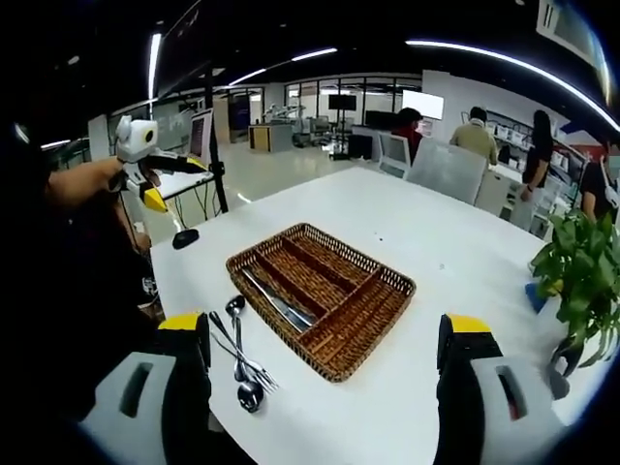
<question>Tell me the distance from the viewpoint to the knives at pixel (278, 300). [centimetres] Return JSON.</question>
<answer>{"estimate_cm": 38.9}</answer>
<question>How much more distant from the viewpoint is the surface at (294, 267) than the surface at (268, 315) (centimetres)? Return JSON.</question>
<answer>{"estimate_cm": 16.3}</answer>
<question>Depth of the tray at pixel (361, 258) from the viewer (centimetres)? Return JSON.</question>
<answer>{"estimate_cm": 46.6}</answer>
